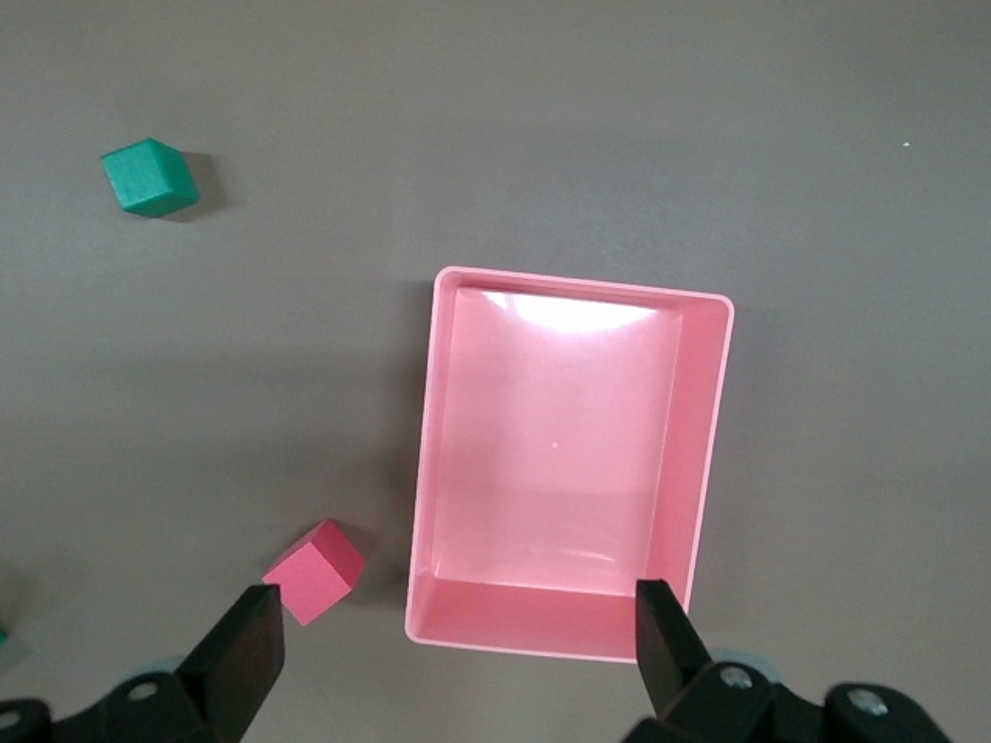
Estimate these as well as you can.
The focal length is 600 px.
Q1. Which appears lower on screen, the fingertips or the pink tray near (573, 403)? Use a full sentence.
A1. In the shot, the fingertips appear lower than the pink tray near (573, 403).

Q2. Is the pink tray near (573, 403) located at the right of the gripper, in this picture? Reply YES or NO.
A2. YES

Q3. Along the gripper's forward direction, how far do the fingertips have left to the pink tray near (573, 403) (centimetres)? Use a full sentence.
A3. The forward distance from the fingertips along the gripper's pointing direction to the pink tray near (573, 403) is 42.1 centimetres.

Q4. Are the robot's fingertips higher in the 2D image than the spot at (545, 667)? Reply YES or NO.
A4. YES.

